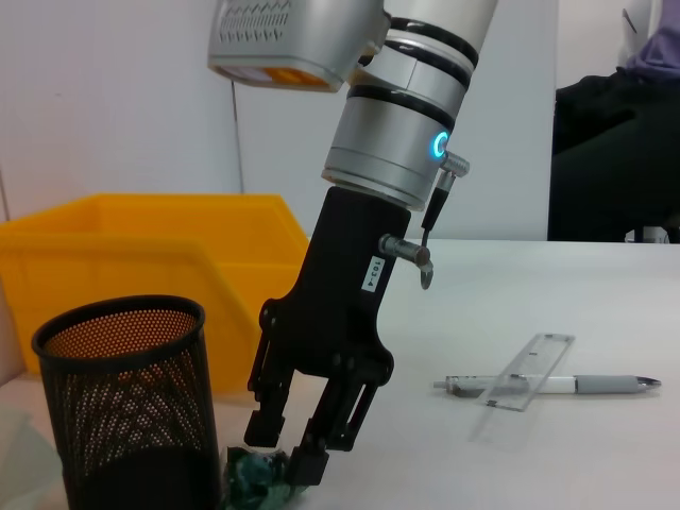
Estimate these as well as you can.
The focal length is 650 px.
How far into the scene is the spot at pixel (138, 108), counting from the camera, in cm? 65.9cm
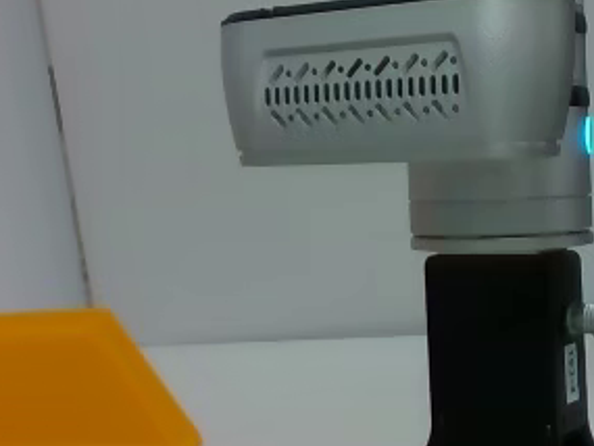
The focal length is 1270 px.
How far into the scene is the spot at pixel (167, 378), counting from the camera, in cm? 83.2cm
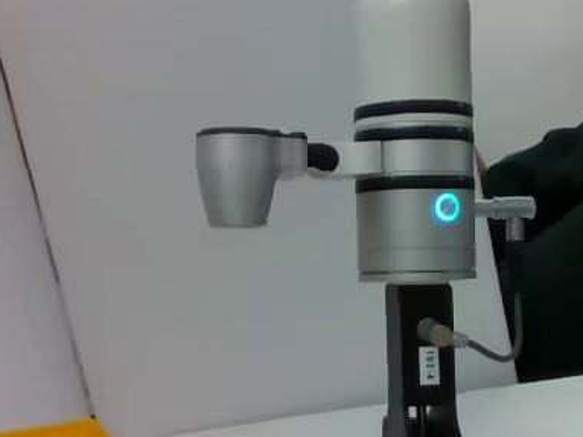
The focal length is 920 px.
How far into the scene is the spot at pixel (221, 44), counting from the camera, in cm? 81.6cm
